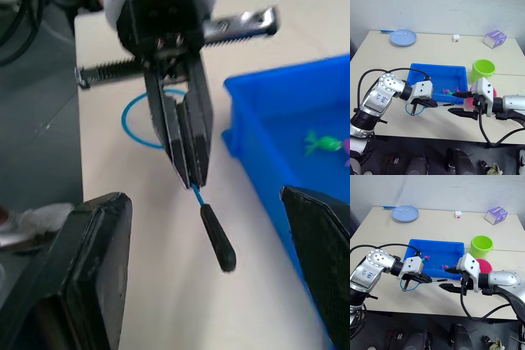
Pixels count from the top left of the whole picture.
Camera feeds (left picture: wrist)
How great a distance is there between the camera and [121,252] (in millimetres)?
78

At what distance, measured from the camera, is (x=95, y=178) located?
0.330 meters

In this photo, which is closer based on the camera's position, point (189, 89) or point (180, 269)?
point (189, 89)

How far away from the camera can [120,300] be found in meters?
0.076

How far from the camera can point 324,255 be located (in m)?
0.070

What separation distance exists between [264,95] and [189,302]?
216 mm

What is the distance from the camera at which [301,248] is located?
3.35 inches

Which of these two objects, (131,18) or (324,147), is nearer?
(131,18)

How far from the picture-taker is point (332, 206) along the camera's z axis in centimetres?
7.0

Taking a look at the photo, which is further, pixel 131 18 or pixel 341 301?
pixel 131 18

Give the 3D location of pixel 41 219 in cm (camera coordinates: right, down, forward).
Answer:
(-43.8, 14.4, 95.2)

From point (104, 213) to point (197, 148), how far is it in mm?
83

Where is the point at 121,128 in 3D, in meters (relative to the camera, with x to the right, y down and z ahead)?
(-0.069, -0.060, 0.370)

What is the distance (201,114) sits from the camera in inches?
6.00

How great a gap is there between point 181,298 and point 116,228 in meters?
0.198

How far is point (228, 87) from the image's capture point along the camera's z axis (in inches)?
10.71

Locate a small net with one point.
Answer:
(199, 199)
